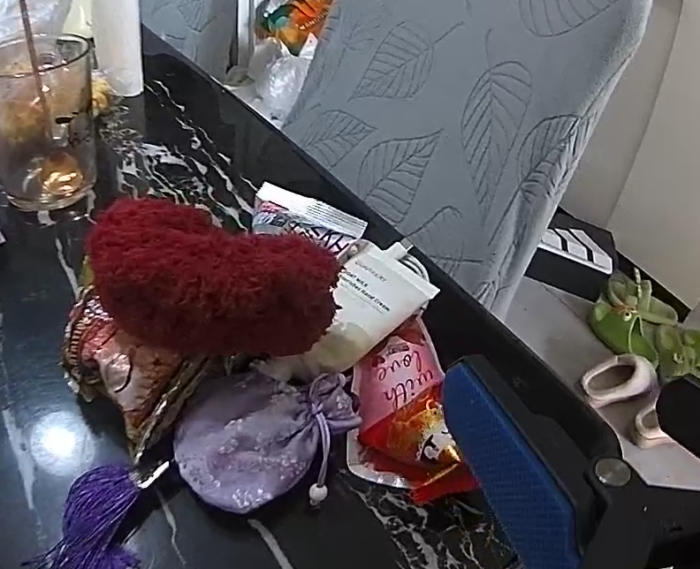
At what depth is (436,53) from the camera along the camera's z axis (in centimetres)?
59.2

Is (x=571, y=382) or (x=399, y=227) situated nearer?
(x=399, y=227)

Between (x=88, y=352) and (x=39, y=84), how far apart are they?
0.575ft

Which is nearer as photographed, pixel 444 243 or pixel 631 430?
pixel 444 243

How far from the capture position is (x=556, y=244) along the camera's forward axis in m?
1.436

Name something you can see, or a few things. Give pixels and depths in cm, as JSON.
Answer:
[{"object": "brocade pouch", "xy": [128, 374], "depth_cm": 20.9}, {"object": "purple tassel", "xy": [88, 550], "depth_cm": 18.2}, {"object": "lilac satin drawstring pouch", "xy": [261, 440], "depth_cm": 21.1}, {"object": "white cream tube", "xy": [371, 307], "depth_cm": 28.1}, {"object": "fuzzy dark-red pouch", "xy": [208, 276], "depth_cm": 18.6}, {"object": "spoon", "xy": [33, 49], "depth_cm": 31.1}]

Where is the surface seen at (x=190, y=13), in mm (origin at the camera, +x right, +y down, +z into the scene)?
(-227, -405, 713)

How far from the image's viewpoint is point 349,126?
0.678 metres

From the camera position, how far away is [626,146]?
141.8 centimetres

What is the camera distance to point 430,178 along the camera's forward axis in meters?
0.604

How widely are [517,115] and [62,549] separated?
0.530 m

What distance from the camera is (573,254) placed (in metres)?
1.417

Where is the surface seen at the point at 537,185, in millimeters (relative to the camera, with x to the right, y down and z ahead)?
(196, -93, 529)

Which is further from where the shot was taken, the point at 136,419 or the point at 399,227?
the point at 399,227

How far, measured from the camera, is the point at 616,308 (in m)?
1.401

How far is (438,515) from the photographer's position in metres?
0.234

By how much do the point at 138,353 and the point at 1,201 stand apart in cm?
22.5

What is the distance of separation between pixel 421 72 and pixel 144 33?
366mm
